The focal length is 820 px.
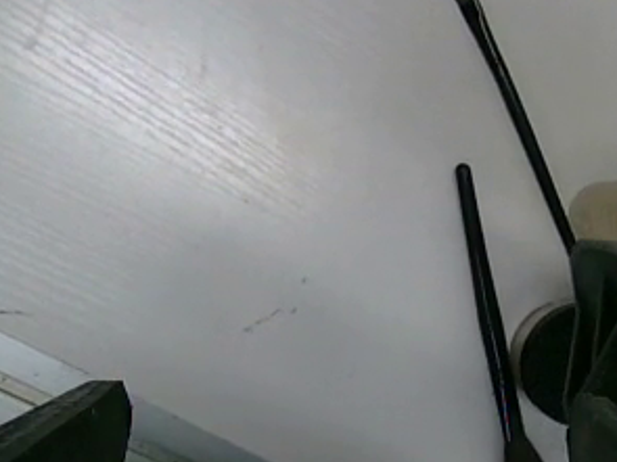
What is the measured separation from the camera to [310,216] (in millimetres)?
406

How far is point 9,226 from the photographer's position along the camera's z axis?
1.296 feet

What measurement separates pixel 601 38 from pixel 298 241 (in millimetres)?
185

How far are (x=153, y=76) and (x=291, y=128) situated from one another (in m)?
0.068

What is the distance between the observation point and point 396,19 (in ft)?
1.339

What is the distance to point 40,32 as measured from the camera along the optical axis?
15.54 inches

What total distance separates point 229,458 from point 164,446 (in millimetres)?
34

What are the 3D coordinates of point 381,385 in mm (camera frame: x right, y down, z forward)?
(37, 79, 411)

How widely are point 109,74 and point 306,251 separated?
0.123 metres

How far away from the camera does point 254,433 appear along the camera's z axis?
40.6 cm

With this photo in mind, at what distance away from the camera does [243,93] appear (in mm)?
403

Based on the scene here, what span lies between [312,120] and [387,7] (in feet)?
0.216

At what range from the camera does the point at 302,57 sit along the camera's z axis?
405 mm

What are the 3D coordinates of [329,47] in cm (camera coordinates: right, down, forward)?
(1.1, -8.7, 40.6)

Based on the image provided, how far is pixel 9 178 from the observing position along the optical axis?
1.295ft

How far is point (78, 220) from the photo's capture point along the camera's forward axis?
39.7cm

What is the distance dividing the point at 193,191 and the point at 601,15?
0.222 m

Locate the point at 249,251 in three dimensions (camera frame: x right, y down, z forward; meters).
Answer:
(-0.028, 0.011, 0.404)
